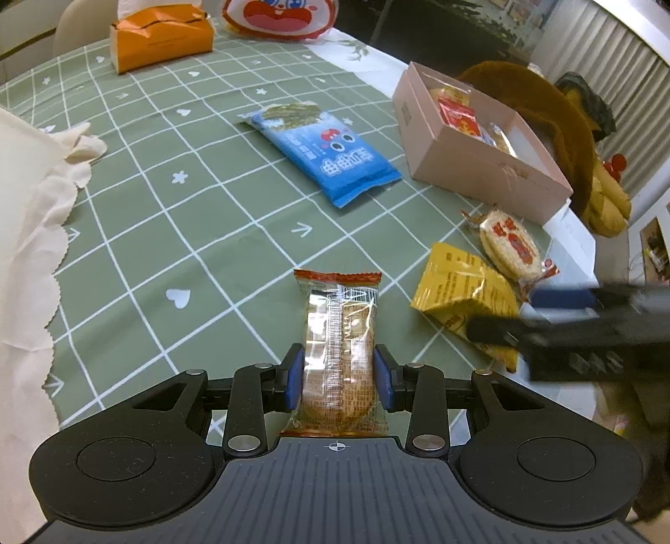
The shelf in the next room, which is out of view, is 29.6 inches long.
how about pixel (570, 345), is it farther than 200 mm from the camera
no
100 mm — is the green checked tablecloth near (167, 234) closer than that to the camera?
no
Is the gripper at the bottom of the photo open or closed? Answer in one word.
Closed
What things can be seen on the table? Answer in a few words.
Snack packets, a pink box, an orange tissue pack, a checked tablecloth
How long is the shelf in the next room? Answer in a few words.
29.6 inches
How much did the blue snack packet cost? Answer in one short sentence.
The photo can't tell us what the packet cost.
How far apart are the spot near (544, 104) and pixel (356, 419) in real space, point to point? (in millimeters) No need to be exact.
888
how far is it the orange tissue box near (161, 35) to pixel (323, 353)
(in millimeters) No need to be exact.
467
